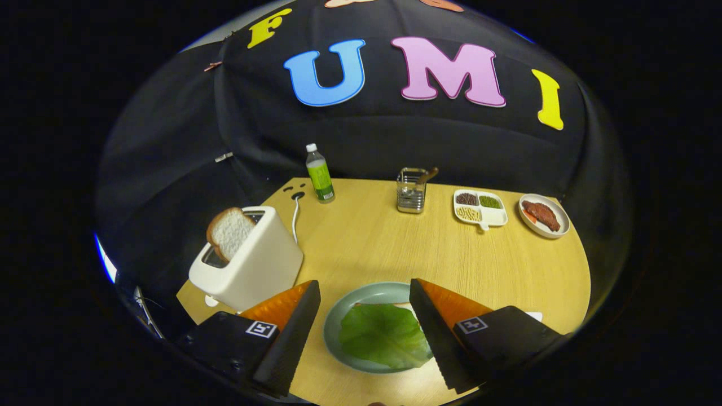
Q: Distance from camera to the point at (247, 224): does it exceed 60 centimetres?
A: No.
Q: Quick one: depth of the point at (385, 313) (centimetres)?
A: Around 25.1 centimetres.
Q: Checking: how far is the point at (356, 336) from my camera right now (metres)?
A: Around 0.222 metres.
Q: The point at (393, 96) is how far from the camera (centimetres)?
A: Around 48.9 centimetres.
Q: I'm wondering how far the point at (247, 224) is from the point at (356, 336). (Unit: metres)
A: Around 0.274 metres.
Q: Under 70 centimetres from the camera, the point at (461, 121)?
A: Yes.
